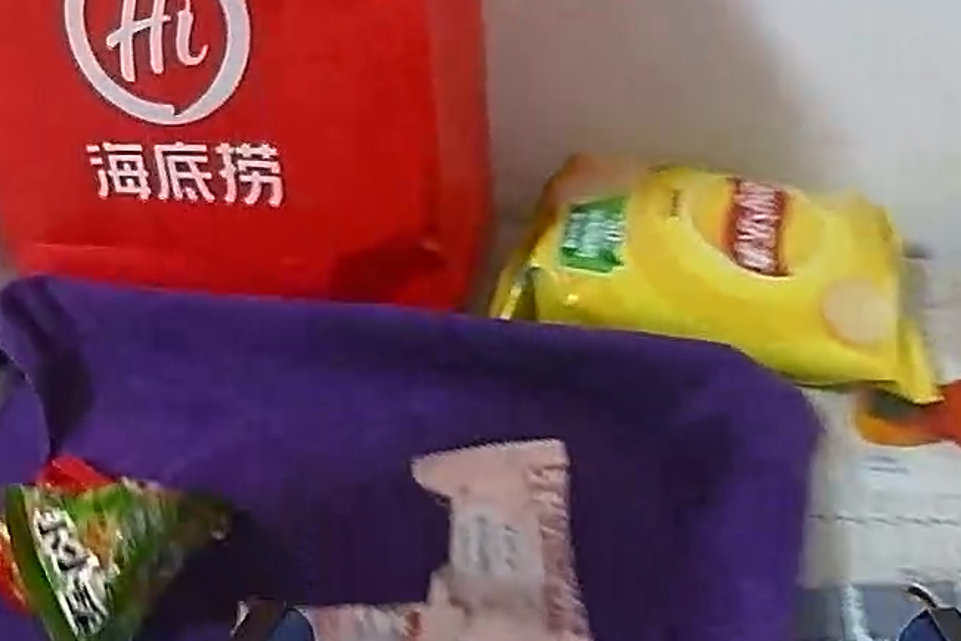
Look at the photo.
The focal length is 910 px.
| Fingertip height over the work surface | 0.143 m |
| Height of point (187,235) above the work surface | 0.059 m |
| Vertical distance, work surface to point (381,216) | 0.074 m |
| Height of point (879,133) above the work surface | 0.065 m |
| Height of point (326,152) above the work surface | 0.101 m |
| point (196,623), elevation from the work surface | 0.000 m |
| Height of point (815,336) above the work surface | 0.030 m |
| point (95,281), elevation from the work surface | 0.035 m |
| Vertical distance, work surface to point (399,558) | 0.000 m |
